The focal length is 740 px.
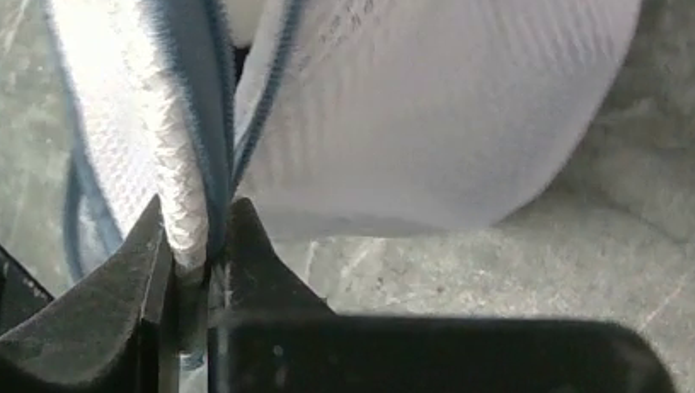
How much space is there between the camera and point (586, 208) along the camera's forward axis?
0.224 m

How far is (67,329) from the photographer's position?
0.077m

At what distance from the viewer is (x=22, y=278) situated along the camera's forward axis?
427 mm

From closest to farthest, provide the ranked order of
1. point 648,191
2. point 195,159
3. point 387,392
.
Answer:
point 387,392, point 195,159, point 648,191

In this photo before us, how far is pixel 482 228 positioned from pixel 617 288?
1.63 inches

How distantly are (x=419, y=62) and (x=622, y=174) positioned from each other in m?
0.096

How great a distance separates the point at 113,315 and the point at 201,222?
2.6 cm

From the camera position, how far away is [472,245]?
24.7 cm

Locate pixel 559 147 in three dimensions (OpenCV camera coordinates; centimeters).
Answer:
(5.8, -1.5, 21.7)

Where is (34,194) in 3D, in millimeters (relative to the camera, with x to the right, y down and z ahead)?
(-186, 0, 420)

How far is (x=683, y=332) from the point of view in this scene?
0.211 metres

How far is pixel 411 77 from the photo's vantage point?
0.482 ft

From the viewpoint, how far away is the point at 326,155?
0.145m

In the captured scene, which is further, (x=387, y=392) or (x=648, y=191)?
(x=648, y=191)

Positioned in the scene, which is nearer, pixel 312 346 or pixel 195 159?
pixel 312 346

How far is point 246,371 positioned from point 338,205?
0.131 metres

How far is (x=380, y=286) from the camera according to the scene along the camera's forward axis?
26.9cm

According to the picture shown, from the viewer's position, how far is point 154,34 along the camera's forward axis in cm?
9.3

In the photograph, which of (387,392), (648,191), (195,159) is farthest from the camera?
(648,191)

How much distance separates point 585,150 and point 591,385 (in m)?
0.198

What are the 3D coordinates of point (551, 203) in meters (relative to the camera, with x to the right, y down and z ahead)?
(0.059, 0.001, 0.230)
